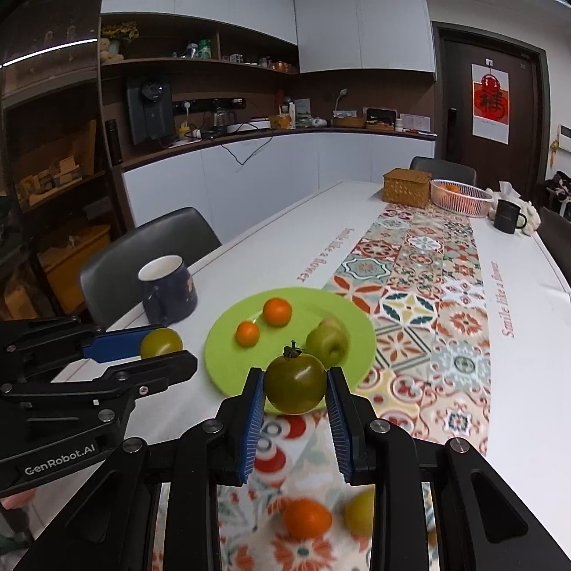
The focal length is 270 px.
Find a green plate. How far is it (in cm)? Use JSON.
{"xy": [229, 361], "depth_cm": 32.4}
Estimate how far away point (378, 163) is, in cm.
171.5
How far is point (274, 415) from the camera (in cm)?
27.4
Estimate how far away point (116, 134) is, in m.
0.819
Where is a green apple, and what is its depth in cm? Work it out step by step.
Location: (326, 341)
Opposite edges: (312, 330), (343, 357)
Apparent size = √((343 - 312)² + (357 - 330)²) = 41 px
True size ≈ 4.7 cm
Distance from the camera = focal length · true size / apparent size = 270 · 4.7 / 41 = 31.0 cm
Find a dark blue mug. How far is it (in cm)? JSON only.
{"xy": [170, 300], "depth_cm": 38.2}
